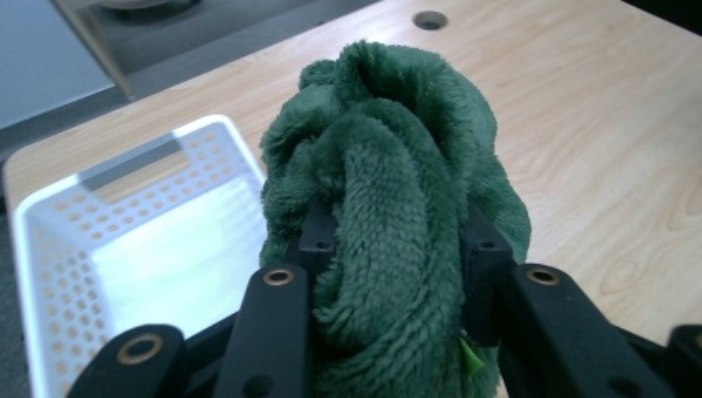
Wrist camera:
the towel near (389, 166) range from camera: 7.3 cm
farther from viewpoint the spot at pixel (111, 153) vs the spot at pixel (143, 43): the spot at pixel (143, 43)
est. distance the spot at pixel (111, 153) to the towel near (389, 166): 42.5 cm
viewer distance to the spot at pixel (644, 289): 28.8 cm
the spot at pixel (75, 315) camera range: 25.6 cm
